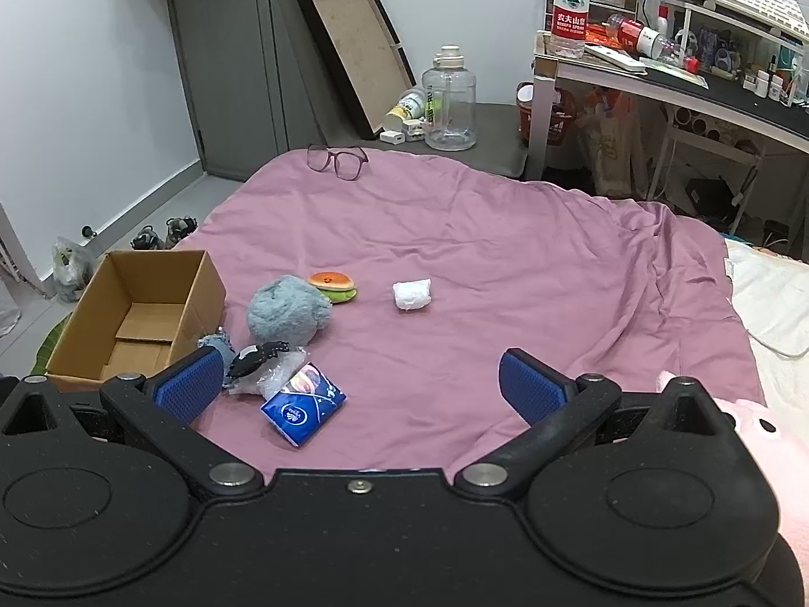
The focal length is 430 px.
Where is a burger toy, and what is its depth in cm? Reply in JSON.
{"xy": [333, 286], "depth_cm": 53.3}
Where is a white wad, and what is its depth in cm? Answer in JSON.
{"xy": [412, 294], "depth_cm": 50.4}
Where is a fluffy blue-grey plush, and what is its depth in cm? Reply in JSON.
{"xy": [287, 308], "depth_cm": 45.9}
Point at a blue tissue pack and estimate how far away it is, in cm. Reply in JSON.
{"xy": [304, 403], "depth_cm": 40.0}
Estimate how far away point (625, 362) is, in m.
0.423
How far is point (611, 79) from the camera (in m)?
0.602
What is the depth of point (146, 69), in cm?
145.5
